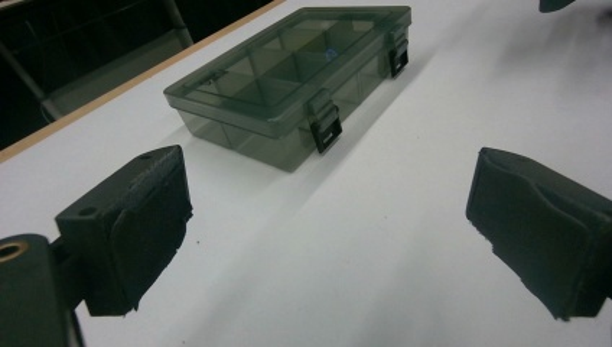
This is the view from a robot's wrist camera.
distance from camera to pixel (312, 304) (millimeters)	150
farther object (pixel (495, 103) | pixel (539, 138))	pixel (495, 103)
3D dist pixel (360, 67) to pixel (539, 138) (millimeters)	131
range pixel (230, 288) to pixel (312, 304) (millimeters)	46
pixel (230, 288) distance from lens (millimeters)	165
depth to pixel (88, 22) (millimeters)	1516
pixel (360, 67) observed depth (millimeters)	244
